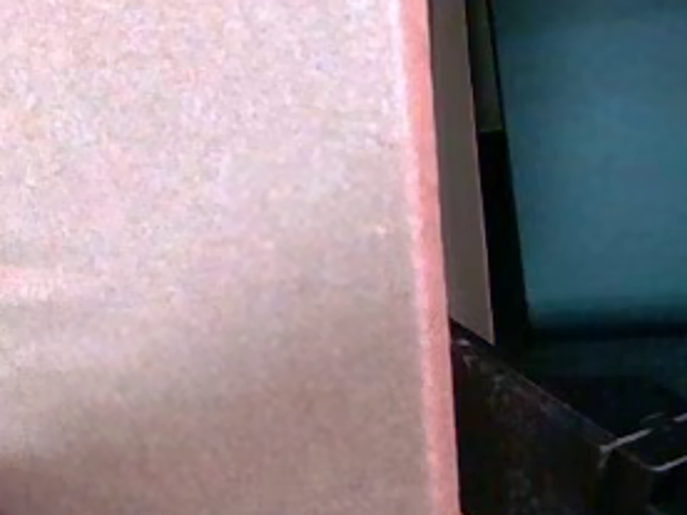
Query: Check whether the distance from the camera to the small cardboard box located at (177, 294) exceeds 300 mm. Reply YES or NO.
Result: NO.
Query: which one closer to camera, point (568, 352) or point (317, 43)?
Result: Point (317, 43).
Query: camera to point (275, 359) distance pls
Result: About 117 mm.
